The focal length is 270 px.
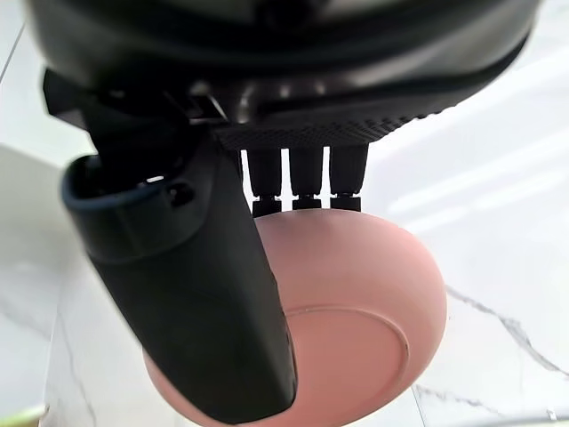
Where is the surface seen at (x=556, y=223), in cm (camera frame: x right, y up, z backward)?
(38.8, -0.6, -37.9)

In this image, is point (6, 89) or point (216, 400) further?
point (6, 89)

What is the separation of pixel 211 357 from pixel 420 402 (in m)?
0.46

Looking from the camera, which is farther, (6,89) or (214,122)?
(6,89)

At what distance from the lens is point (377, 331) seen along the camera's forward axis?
111 millimetres

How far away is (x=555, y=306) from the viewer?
35.4cm

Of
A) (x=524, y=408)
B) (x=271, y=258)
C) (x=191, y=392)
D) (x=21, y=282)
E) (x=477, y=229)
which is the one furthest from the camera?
(x=21, y=282)

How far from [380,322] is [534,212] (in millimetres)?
442

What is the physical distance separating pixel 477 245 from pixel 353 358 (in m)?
0.41

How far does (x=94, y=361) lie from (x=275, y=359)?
978mm

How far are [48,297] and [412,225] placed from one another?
120.3 cm

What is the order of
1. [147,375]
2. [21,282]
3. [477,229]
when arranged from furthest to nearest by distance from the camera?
[21,282] → [147,375] → [477,229]

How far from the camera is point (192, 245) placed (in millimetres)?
51

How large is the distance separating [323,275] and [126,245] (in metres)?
0.07

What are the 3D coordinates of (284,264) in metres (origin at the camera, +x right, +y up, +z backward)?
(-0.001, -0.017, -0.099)

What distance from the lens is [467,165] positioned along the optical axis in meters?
0.46

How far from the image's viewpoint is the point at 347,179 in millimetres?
123

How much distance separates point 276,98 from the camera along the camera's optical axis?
5.1 cm

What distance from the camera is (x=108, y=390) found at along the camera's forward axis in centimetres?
71.4

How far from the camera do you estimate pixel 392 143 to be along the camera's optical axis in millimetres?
536

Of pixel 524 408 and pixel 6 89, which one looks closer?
pixel 524 408

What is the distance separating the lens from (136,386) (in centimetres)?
67.0

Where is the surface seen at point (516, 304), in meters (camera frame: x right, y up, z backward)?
(0.323, -0.121, -0.376)
